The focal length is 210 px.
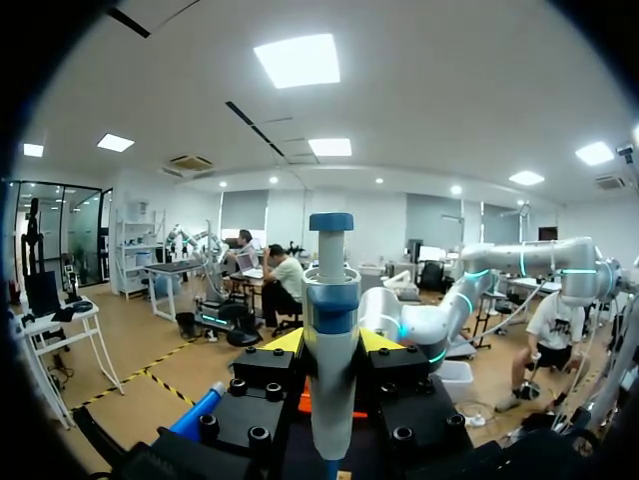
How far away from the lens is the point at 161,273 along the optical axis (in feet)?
7.163

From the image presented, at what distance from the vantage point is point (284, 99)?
171.0 cm

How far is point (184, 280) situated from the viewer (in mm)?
4449

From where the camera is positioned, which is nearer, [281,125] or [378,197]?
[281,125]

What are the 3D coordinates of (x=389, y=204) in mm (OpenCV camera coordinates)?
(1570, -1162, 5259)

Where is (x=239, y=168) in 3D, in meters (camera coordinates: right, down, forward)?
(-1.861, -1.671, 3.875)

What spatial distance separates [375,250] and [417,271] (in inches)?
47.21

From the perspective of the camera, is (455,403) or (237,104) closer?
(455,403)

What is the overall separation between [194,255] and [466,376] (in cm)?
321.0

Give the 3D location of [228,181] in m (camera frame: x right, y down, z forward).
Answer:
(-2.432, -1.633, 4.505)

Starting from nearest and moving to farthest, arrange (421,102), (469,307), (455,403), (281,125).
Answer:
(469,307) < (455,403) < (421,102) < (281,125)

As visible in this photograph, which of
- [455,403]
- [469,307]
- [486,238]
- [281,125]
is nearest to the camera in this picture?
[469,307]

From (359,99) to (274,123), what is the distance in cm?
110.6

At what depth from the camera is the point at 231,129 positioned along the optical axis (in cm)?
223.4

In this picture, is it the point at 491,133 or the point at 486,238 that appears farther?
the point at 486,238

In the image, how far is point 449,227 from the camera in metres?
5.081

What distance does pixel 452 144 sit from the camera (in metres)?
2.309

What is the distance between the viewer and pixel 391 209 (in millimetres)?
5261

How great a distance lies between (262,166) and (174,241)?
7.646 ft

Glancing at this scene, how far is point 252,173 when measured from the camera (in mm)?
3946

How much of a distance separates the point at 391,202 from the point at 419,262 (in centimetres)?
170.0

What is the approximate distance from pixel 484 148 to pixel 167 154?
497.9cm

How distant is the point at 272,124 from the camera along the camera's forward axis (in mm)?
2243
